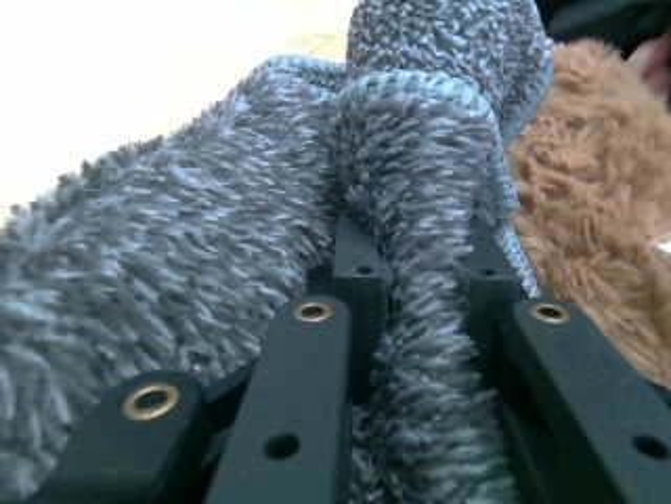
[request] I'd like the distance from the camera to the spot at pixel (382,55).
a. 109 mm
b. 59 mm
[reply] a
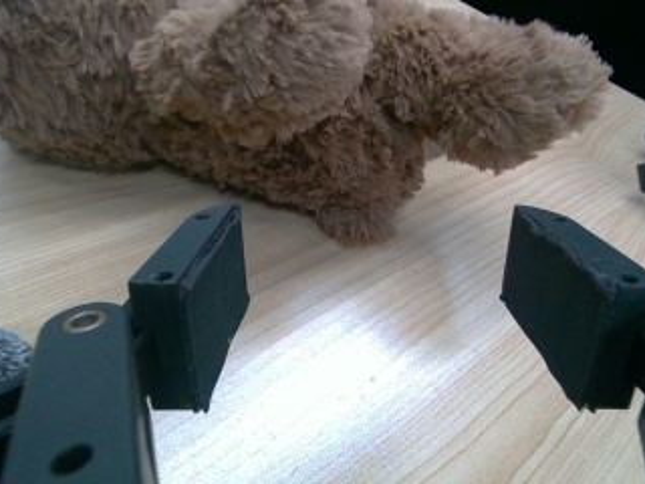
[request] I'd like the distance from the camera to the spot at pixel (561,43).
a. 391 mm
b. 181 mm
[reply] b
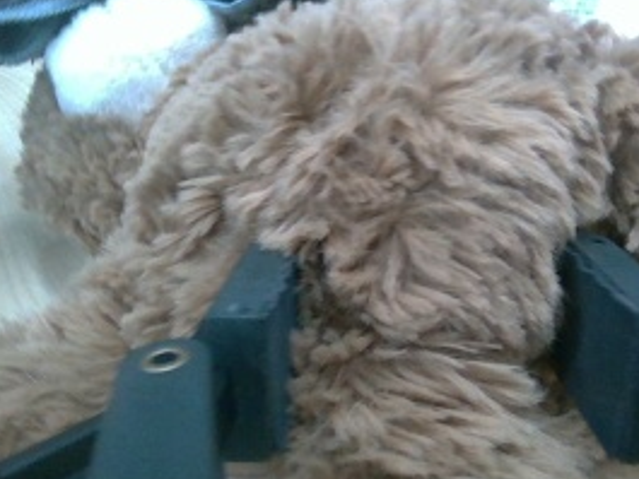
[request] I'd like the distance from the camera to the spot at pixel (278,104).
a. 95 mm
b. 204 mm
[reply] a
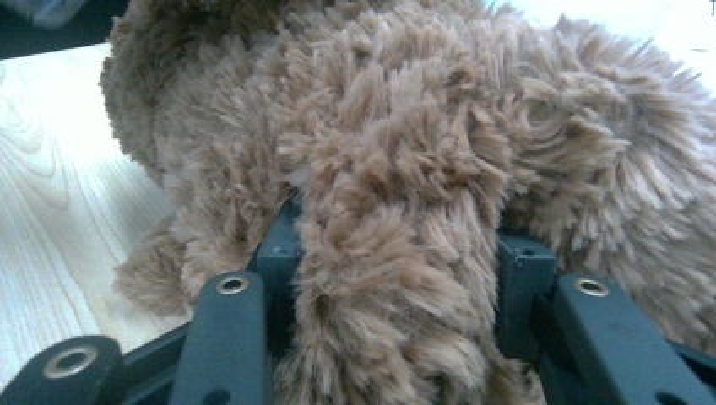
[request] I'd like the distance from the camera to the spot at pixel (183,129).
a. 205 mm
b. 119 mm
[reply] b
